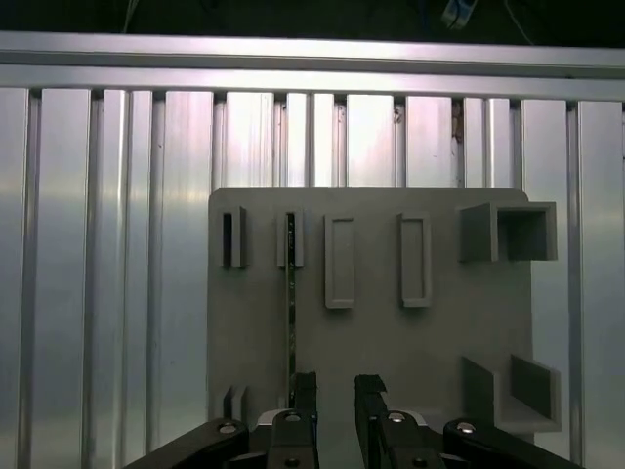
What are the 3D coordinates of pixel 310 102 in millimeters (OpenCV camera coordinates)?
(-1, -92, 258)

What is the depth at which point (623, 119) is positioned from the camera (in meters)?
0.266

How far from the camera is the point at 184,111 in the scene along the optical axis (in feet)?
0.830

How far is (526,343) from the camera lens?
0.812 feet

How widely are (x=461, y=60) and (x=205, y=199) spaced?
195 mm

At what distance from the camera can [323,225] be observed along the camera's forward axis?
0.242 meters

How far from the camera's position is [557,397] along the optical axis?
208 millimetres

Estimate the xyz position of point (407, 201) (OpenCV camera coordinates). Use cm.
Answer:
(6.2, -2.5, 24.7)

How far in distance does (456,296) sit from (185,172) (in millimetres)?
192

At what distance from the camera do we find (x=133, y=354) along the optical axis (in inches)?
9.64

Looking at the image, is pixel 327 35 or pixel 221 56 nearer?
pixel 221 56

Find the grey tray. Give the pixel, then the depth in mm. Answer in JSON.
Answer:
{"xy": [439, 343], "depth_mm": 245}

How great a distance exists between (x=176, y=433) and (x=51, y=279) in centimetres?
12.6

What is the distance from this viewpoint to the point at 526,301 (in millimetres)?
249

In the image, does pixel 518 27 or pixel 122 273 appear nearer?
pixel 122 273

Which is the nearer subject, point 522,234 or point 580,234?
point 522,234

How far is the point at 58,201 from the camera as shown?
247mm

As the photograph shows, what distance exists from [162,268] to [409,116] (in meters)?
0.190
